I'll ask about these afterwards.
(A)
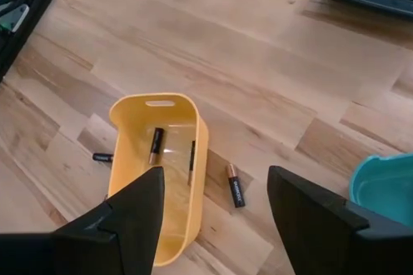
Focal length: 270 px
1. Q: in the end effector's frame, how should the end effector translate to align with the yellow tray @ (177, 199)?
0.029 m left, then 0.117 m down
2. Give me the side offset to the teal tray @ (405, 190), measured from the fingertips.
0.163 m right
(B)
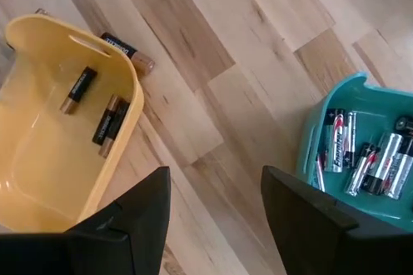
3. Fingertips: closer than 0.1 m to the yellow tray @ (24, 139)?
No
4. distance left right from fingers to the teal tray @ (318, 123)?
0.068 m right
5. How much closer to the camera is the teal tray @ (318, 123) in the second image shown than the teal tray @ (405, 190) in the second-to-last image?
0.050 m
